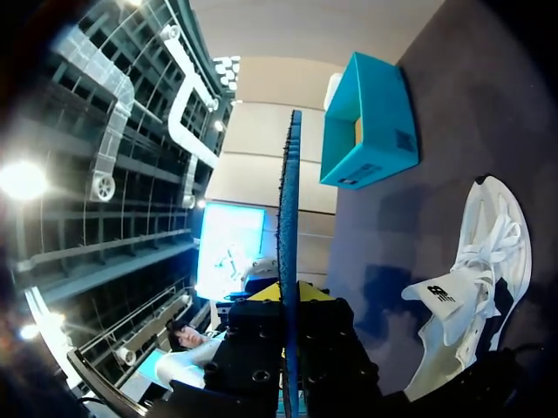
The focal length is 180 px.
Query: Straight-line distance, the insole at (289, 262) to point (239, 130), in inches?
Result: 94.3 in
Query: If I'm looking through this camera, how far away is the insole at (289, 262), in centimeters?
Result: The depth is 8.2 cm.
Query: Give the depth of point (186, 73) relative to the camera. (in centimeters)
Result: The depth is 321.7 cm.
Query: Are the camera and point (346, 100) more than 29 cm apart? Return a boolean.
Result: True
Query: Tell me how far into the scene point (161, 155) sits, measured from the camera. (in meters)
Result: Estimated at 4.344 m.
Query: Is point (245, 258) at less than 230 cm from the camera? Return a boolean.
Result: True
